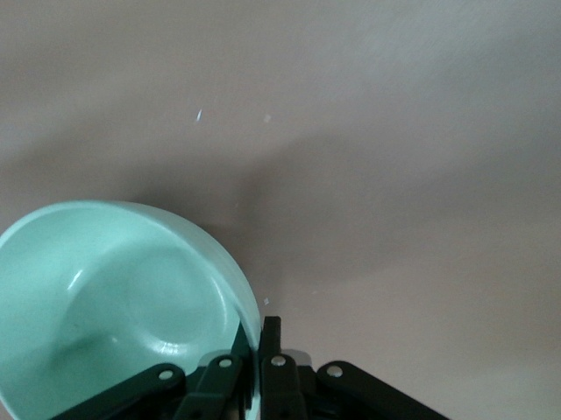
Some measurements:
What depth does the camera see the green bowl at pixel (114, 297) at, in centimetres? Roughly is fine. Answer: 20 centimeters or so.
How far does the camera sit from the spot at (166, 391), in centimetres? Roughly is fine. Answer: It's roughly 10 centimeters from the lens.
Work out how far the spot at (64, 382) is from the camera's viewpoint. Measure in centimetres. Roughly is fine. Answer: I'd say 18 centimeters.
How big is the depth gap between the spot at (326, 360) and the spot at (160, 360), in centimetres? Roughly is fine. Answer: Depth difference is 8 centimeters.
